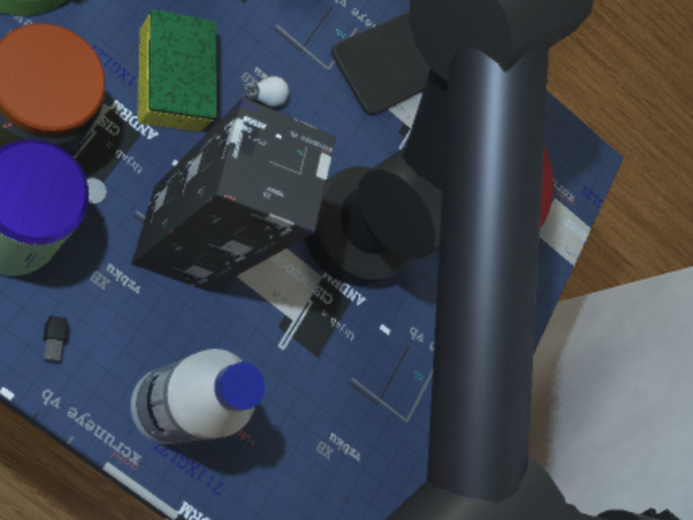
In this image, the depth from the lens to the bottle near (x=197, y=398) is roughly 23 inches.
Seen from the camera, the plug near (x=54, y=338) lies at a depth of 26 inches.
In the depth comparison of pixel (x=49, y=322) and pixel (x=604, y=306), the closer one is pixel (x=49, y=322).
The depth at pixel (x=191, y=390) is 24 inches.
